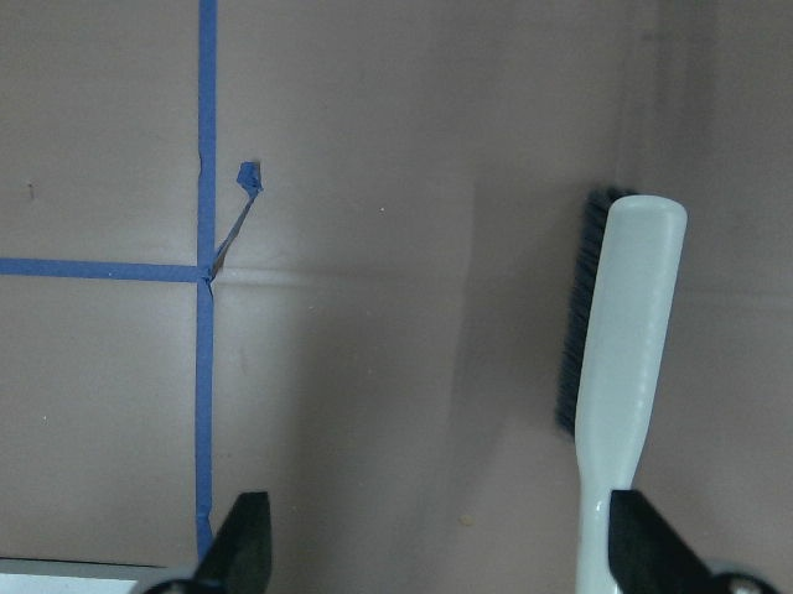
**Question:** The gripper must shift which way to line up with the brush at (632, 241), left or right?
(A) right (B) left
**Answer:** (A)

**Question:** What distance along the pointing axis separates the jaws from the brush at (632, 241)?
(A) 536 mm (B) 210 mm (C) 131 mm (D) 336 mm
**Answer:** (C)

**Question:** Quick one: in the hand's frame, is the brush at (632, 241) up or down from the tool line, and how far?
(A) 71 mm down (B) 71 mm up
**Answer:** (B)

